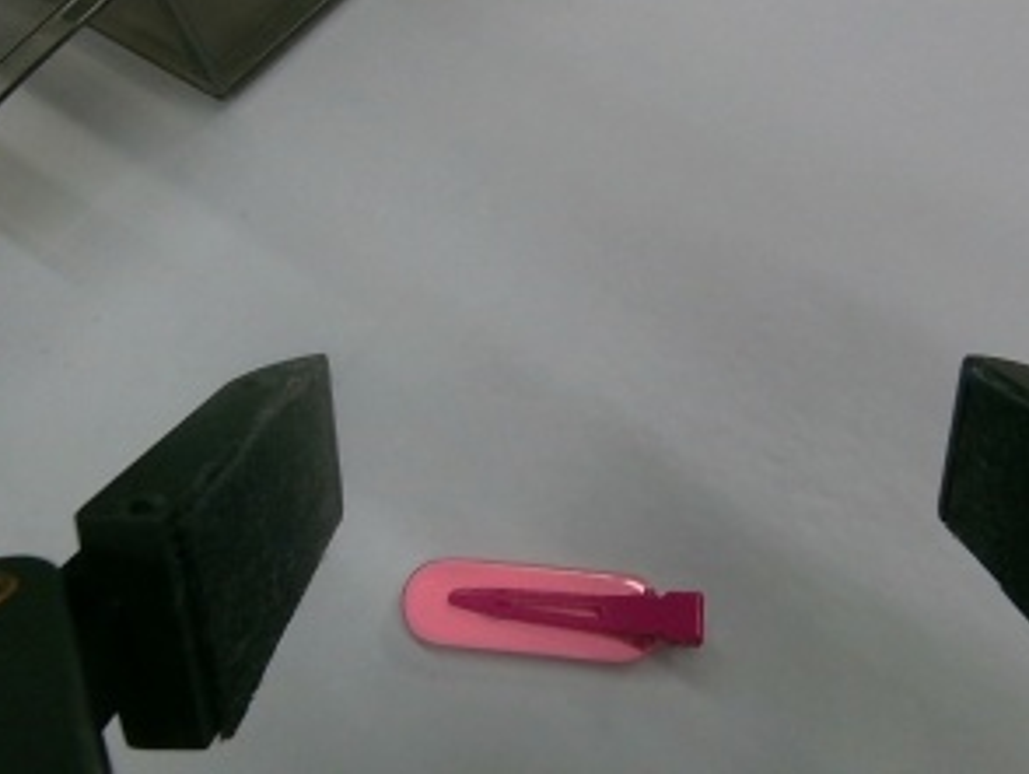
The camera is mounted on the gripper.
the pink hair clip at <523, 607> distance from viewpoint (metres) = 0.14
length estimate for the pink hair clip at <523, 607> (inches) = 2
